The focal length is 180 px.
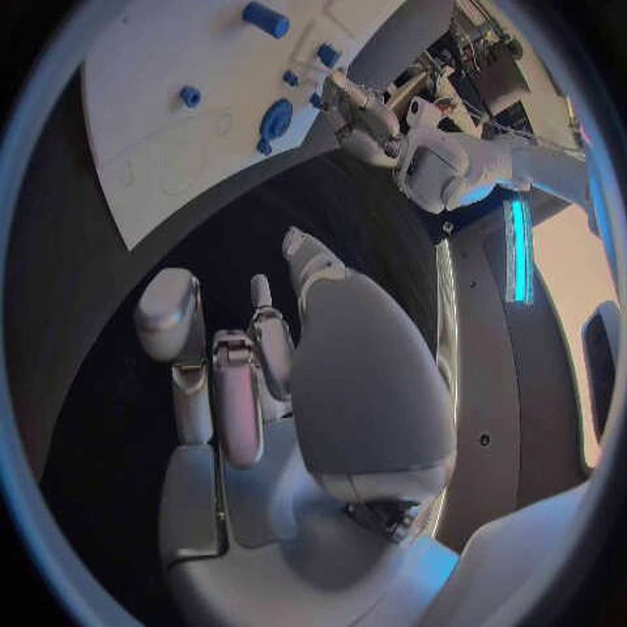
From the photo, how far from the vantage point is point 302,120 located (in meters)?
0.269

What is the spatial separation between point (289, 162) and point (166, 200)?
34.8 centimetres

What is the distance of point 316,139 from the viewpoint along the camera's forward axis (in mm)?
402

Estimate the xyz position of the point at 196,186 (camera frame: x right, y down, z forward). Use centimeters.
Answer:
(-15.0, -13.8, 18.6)

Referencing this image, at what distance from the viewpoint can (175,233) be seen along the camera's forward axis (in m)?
0.223

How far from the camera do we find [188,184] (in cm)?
17.1

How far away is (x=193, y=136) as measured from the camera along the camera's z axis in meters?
0.124

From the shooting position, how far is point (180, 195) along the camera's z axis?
17.1 cm

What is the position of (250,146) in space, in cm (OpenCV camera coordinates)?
(-9.0, -20.8, 22.0)

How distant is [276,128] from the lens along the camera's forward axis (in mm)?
209

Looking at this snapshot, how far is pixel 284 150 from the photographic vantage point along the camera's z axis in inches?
12.39

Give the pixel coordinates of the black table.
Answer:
[79, 301]
